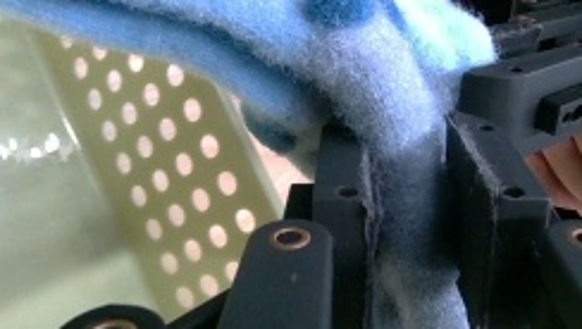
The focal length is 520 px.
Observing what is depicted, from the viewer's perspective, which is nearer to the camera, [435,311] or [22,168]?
[435,311]

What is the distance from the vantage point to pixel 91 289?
21.5cm

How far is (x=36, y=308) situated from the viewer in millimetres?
201

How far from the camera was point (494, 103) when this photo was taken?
10.3 cm

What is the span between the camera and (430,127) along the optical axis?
0.293ft

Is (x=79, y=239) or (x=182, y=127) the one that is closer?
(x=182, y=127)

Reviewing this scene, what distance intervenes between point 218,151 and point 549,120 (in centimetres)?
11.6

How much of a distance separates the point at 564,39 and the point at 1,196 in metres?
0.21

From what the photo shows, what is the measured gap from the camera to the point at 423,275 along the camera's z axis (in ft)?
0.28

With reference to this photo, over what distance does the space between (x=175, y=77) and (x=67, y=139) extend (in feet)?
0.22

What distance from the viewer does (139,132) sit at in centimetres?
21.1

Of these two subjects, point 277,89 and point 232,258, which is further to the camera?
point 232,258

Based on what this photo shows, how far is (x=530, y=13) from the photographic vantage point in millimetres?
157

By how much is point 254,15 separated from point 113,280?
16.8cm

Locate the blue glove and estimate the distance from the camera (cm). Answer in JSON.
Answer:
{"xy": [251, 17], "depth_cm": 8.3}

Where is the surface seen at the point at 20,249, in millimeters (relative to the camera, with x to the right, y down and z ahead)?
(-97, 30, 205)

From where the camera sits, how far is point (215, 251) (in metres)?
0.20

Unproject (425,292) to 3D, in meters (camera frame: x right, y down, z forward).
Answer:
(0.023, 0.021, 0.086)
